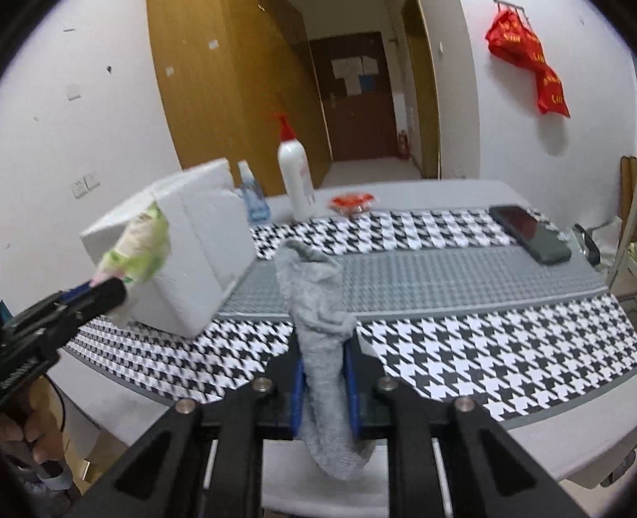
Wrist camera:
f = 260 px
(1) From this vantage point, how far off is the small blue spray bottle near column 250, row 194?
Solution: It's 49.0 centimetres away.
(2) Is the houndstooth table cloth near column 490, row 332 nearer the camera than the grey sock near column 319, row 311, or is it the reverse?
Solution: Looks like the grey sock.
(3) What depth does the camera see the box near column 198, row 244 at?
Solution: Estimated at 26.4 centimetres.
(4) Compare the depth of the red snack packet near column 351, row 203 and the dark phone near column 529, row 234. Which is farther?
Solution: The red snack packet lies farther out.
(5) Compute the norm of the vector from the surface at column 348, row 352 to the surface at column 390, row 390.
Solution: About 2.5 centimetres.
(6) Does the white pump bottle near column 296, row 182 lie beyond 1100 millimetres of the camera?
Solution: Nope.
